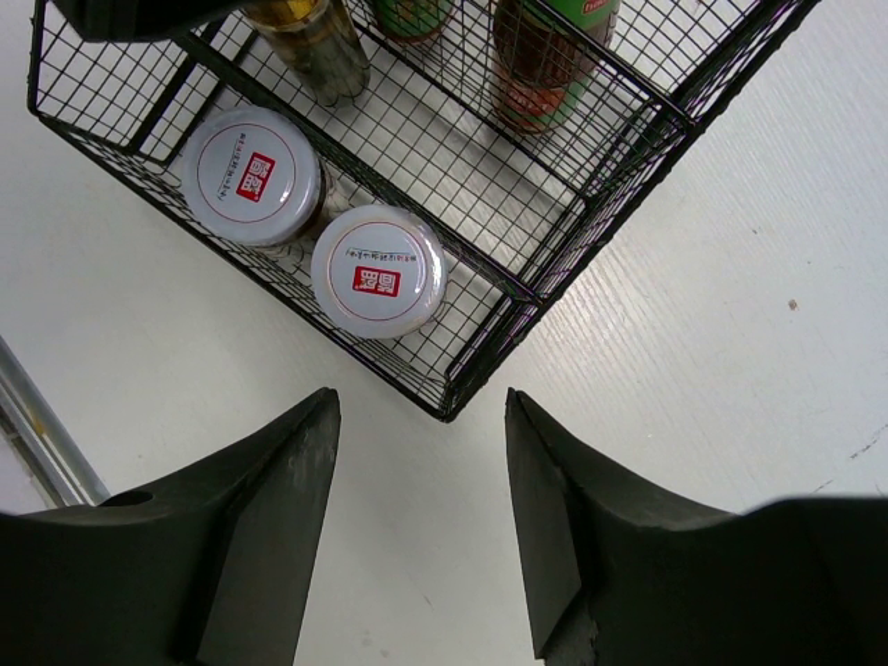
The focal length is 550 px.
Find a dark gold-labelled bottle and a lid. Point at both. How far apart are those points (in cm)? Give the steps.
Dark gold-labelled bottle: at (312, 35), depth ≈ 24.4 cm
Lid: at (378, 262), depth ≈ 24.2 cm
Difference across the image ≈ 10.8 cm
Depth difference = 24.4 − 24.2 = 0.2 cm
Distance = √(difference across the image² + depth difference²) = √(10.8² + 0.2²) = 10.8 cm
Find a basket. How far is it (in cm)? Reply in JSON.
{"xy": [522, 208], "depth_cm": 36.5}
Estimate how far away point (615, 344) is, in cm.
37.0
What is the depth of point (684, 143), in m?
0.18
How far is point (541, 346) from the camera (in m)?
0.37
